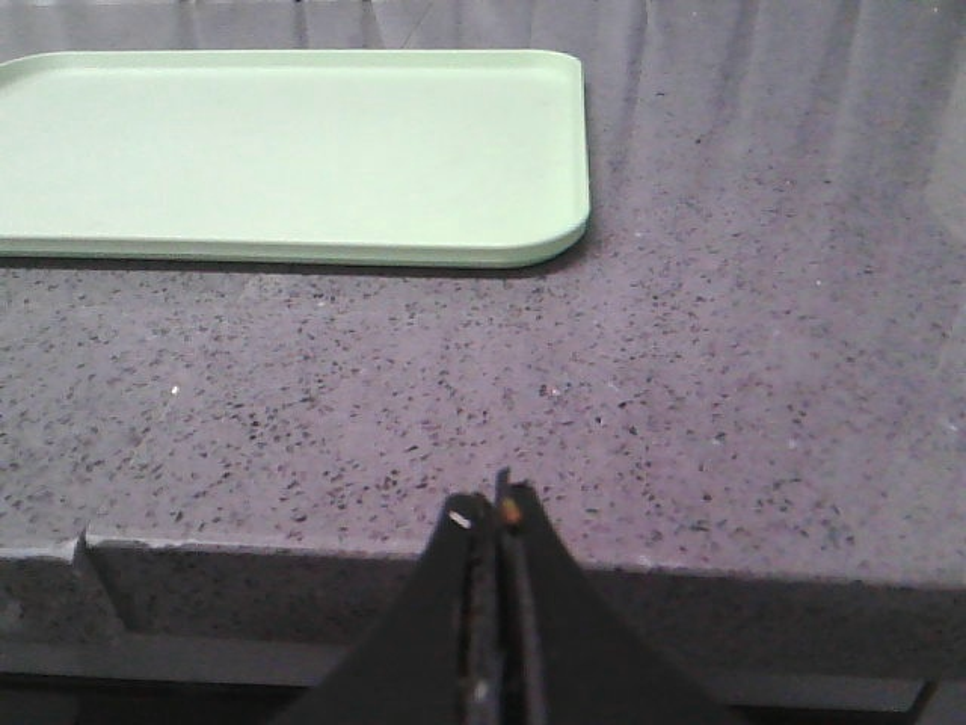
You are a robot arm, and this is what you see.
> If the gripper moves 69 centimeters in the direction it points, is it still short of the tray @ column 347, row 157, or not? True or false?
false
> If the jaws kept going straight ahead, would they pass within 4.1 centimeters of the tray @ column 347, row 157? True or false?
false
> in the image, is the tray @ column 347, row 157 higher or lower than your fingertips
higher
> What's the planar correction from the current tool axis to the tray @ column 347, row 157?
left: 7.0 centimeters, up: 2.8 centimeters
